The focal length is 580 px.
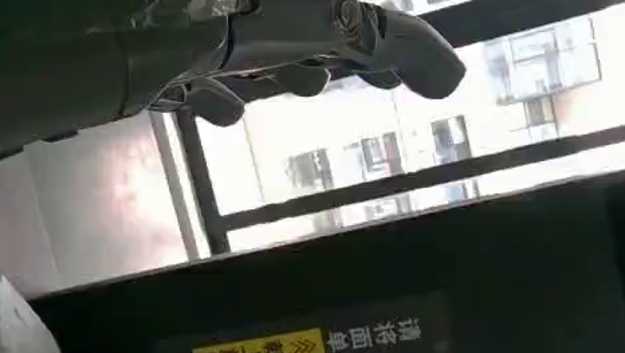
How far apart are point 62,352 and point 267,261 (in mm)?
169

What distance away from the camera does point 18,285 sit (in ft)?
1.300

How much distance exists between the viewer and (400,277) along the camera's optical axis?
1.178 feet

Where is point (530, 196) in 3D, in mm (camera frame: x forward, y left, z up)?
(347, -131, -13)

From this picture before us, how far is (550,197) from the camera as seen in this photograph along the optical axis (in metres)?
0.344

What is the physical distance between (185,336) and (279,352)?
66mm

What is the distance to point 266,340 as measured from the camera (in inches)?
14.74

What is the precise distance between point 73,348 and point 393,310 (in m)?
0.230

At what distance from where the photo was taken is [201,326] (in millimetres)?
382

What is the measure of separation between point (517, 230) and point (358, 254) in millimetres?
97

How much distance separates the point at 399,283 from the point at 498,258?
62mm

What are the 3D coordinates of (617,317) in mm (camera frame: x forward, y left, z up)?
(335, -182, -84)

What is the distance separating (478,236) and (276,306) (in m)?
0.136

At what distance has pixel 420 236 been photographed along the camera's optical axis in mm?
356

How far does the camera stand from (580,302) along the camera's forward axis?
339mm

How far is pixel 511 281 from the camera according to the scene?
34.8cm

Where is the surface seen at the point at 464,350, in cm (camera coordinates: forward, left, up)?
(35.2, -9.6, -11.0)

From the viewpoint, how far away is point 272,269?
14.68 inches
